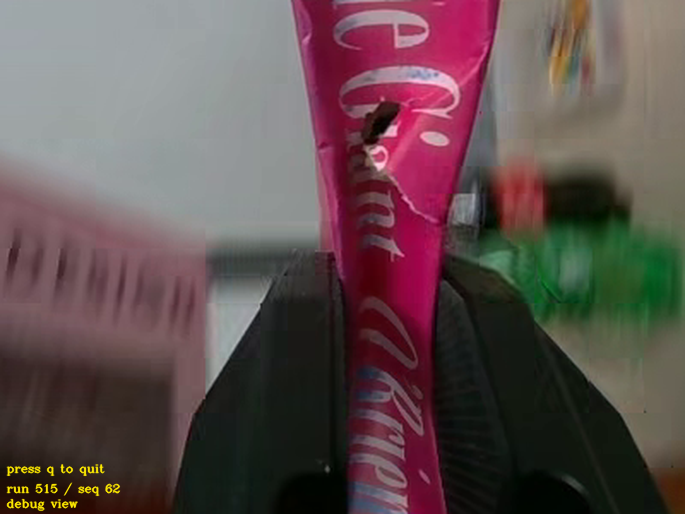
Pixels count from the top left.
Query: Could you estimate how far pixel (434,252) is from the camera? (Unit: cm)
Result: That's 8cm.
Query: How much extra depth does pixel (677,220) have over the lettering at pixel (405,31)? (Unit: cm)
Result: Around 33cm, I think.
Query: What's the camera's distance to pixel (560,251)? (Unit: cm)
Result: Somewhere near 39cm.
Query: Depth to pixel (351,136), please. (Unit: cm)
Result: Somewhere near 8cm.
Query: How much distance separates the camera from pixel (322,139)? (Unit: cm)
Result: The depth is 9cm.
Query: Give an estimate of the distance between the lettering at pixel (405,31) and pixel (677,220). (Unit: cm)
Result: It comes to 38cm.
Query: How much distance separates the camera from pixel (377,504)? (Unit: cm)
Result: 8cm.
